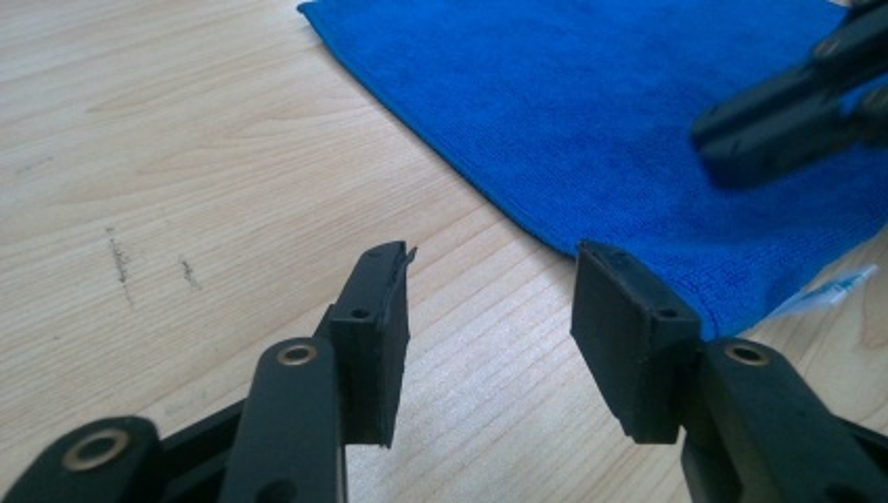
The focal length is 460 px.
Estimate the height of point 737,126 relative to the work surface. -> 4.5 centimeters
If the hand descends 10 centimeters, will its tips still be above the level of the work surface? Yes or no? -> No
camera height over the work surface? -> 14.9 centimeters
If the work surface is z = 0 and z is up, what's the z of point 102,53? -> 0.0 centimeters
